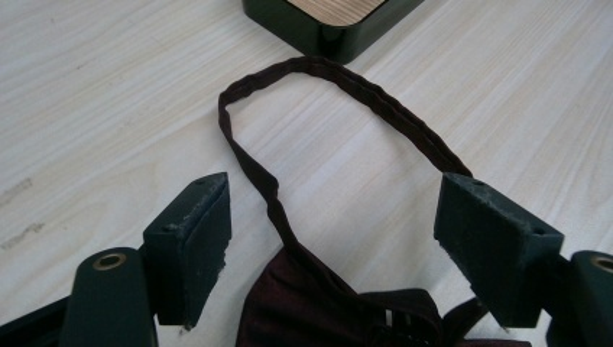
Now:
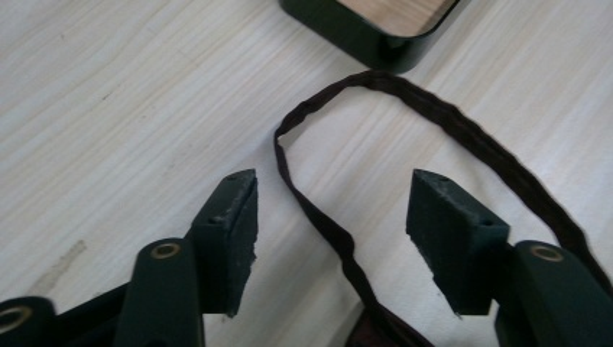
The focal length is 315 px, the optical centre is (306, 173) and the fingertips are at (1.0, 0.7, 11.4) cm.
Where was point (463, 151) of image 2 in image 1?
[387, 126]
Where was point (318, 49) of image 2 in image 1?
[272, 44]
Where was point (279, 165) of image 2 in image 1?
[221, 123]
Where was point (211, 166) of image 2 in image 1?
[164, 125]
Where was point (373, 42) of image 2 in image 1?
[313, 35]
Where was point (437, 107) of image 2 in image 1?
[365, 88]
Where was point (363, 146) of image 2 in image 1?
[300, 118]
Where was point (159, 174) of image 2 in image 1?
[115, 128]
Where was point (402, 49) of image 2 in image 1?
[338, 43]
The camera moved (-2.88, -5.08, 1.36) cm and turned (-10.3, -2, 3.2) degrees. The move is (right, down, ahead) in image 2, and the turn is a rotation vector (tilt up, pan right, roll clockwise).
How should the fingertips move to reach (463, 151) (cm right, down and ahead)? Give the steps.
In image 1: (387, 126)
Lens distortion: small
Corrected for the turn = (387, 126) rotated by (10.3, 2, -3.2) degrees = (398, 60)
Parallax in y = 60 - 151 = -91 px
Pixels from centre = 60 - 173 = -113 px
Depth = (focal length × move down - pixels from centre × move ahead) / parallax = (315 × (-5.08) - (-113) × 1.36) / (-91) = (-1600.2 - (-153.68)) / (-91) = -1446.52 / (-91) = 15.9 cm
Right of the camera = (x - centre x) × depth / focal length = (463 - 306) × 15.9 / 315 = 7.9 cm
Down from the camera = (y - centre y) × depth / focal length = (151 - 173) × 15.9 / 315 = -1.1 cm
Offset = (right, down, depth) - fingertips = (7.9, -1.1, 15.9) - (1.0, 0.7, 11.4) = (6.9, -1.8, 4.5) cm
If I closed now, would that point be between the fingertips? no
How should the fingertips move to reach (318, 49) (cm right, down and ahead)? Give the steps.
In image 1: (272, 44)
Lens distortion: small
Corrected for the turn = (272, 44) rotated by (10.3, 2, -3.2) degrees = (271, -25)
Parallax in y = -25 - 49 = -74 px
Pixels from centre = -25 - 173 = -198 px
Depth = (focal length × move down - pixels from centre × move ahead) / parallax = (315 × (-5.08) - (-198) × 1.36) / (-74) = (-1600.2 - (-269.28)) / (-74) = -1330.92 / (-74) = 18.0 cm
Right of the camera = (x - centre x) × depth / focal length = (318 - 306) × 18.0 / 315 = 0.7 cm
Down from the camera = (y - centre y) × depth / focal length = (49 - 173) × 18.0 / 315 = -7.1 cm
Offset = (right, down, depth) - fingertips = (0.7, -7.1, 18.0) - (1.0, 0.7, 11.4) = (-0.3, -7.8, 6.6) cm
If I closed now, would that point be between the fingertips? no
